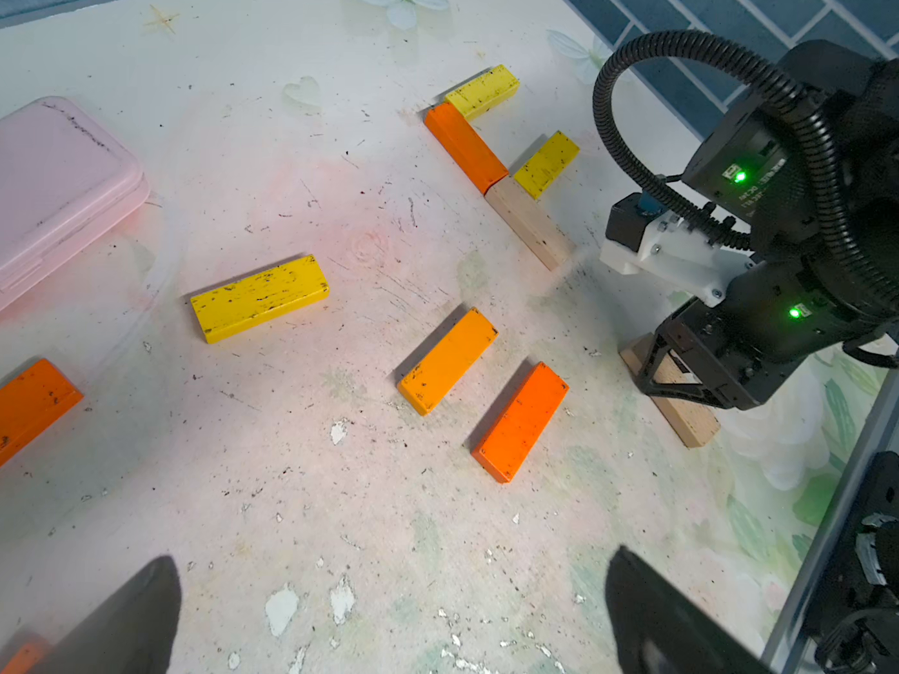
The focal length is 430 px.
Input: How much does the wrist need to advance for the fingertips to be even with the orange bar at (447, 124)?
[a] 0.168 m [b] 0.360 m [c] 0.246 m
Output: b
Input: Should the end effector go left or right so it's aligned with the orange bar at (447, 124)?
[a] left [b] right
Output: b
